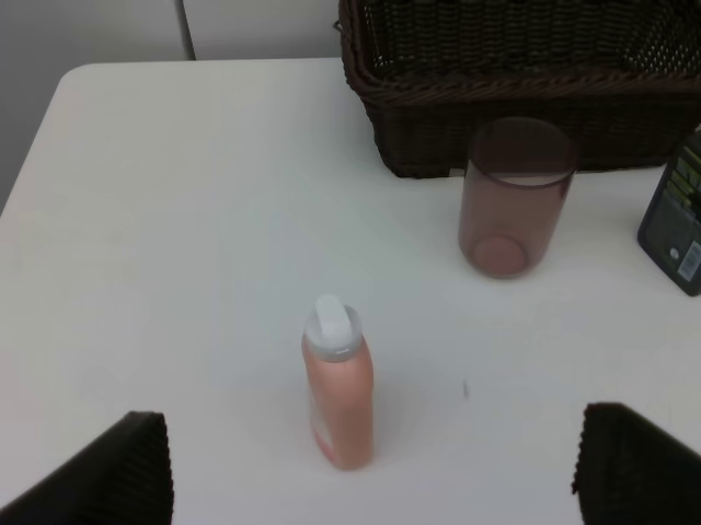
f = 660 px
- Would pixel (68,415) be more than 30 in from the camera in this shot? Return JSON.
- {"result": false}
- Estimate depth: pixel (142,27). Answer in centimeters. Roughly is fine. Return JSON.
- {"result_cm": 65}
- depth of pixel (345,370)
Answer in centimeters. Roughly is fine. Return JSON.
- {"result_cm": 32}
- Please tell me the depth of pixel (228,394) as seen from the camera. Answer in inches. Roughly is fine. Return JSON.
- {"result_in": 16}
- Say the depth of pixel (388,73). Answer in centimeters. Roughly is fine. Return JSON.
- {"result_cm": 61}
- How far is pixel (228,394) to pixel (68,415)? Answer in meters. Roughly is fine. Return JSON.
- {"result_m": 0.10}
